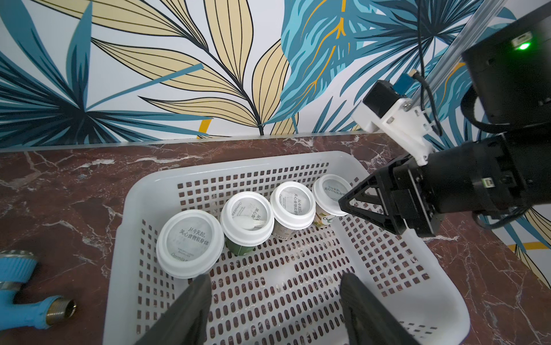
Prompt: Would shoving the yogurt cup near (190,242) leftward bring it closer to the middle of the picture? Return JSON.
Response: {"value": "no"}

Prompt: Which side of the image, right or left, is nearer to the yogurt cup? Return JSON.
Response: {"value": "left"}

